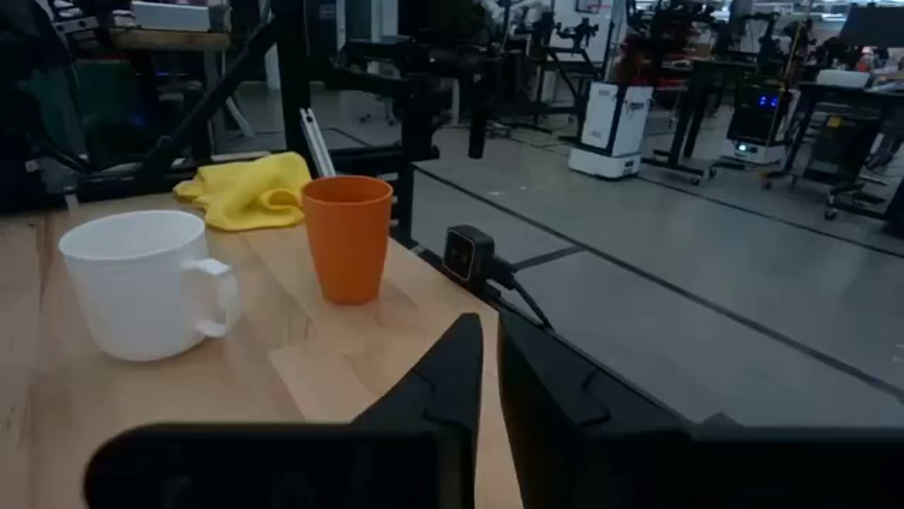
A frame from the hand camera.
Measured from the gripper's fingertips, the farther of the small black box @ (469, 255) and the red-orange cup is the small black box.
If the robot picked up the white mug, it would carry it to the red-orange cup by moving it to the right in the frame.
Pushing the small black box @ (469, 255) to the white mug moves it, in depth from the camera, closer
